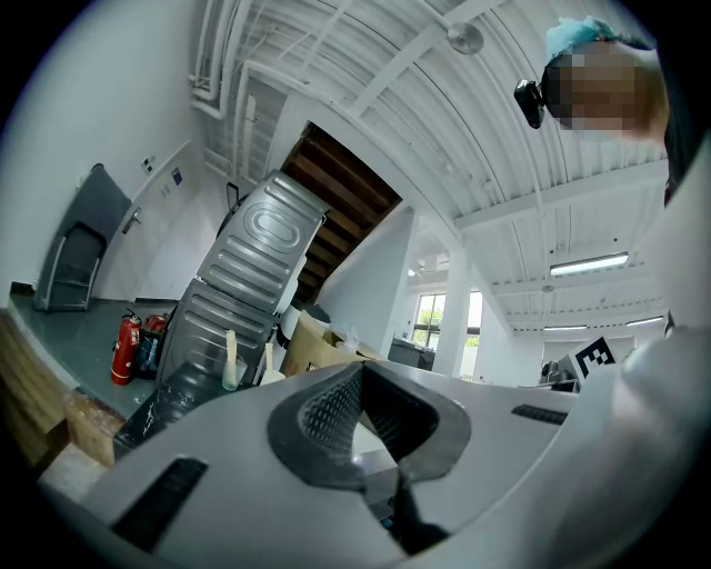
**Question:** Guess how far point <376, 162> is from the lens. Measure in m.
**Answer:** 1.36 m

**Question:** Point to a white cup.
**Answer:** <271, 373>

